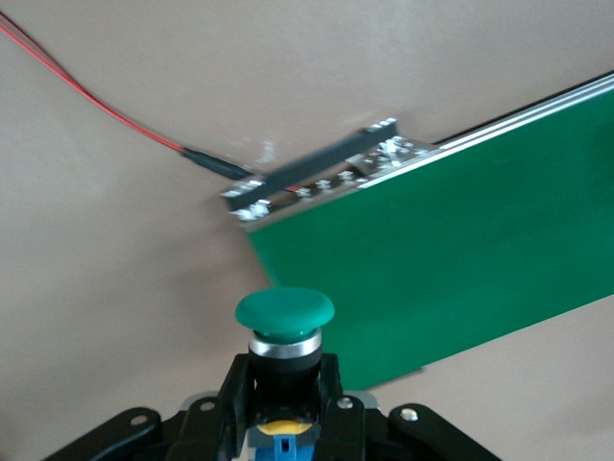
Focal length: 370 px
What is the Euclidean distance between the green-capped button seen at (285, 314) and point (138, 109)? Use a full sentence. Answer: distance from the green-capped button seen at (285, 314) to point (138, 109) is roughly 20.6 centimeters
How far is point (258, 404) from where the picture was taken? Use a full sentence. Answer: In this image, the depth of point (258, 404) is roughly 13.8 centimeters.
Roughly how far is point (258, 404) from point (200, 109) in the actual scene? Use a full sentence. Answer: Taking depth into account, point (258, 404) and point (200, 109) are 21.0 centimeters apart.
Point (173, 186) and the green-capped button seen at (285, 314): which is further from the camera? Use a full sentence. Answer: Of point (173, 186) and the green-capped button seen at (285, 314), the one farther from the camera is point (173, 186).
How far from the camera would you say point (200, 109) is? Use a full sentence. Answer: Point (200, 109) is at a depth of 26.8 centimeters.
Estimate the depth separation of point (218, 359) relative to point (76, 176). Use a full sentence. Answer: The camera's distance to point (218, 359) is greater than its distance to point (76, 176) by 6.8 centimeters.
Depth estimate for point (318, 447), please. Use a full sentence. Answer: The photo places point (318, 447) at a depth of 8.9 centimeters.
